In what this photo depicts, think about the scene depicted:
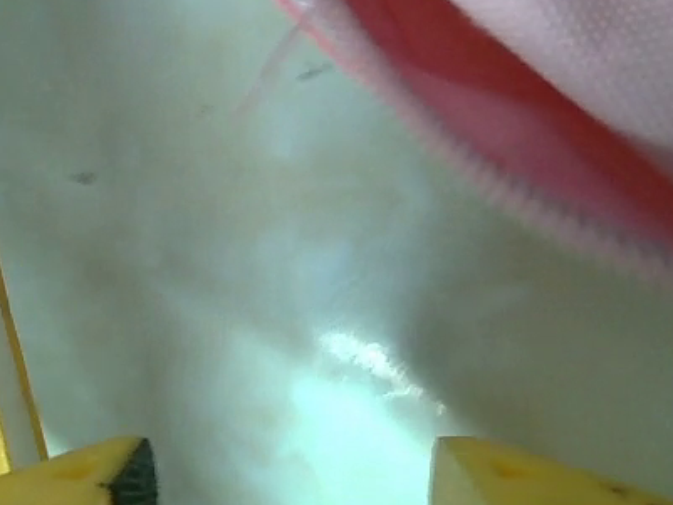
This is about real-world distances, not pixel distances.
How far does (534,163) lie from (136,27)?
0.09m

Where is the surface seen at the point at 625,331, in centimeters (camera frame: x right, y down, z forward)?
(4.1, 1.1, 9.9)

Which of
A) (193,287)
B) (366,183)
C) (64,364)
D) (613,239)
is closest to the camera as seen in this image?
(613,239)

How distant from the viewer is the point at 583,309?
0.332 ft

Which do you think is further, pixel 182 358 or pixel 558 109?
pixel 182 358

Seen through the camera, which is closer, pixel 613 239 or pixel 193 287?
pixel 613 239

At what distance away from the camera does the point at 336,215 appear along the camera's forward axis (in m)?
0.12

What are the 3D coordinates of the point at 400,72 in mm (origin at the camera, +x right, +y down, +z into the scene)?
(10, -29, 107)

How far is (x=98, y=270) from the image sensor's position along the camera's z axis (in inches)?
6.16

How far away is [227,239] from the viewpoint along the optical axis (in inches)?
5.28

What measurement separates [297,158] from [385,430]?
0.05m

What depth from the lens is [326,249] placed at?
12.2cm

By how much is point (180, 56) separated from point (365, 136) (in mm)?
47

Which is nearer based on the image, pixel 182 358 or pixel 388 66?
pixel 388 66

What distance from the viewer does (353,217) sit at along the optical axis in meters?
0.12

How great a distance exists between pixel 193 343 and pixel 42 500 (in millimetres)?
72

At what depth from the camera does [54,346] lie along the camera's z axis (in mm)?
169

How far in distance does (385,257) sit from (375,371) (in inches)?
0.83

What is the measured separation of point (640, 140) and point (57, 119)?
129mm

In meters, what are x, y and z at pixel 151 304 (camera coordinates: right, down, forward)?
(-0.042, 0.012, 0.148)

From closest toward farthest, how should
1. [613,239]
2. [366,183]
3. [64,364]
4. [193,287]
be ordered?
1. [613,239]
2. [366,183]
3. [193,287]
4. [64,364]

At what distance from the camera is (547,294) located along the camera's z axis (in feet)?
0.34

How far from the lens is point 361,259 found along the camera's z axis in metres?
0.12
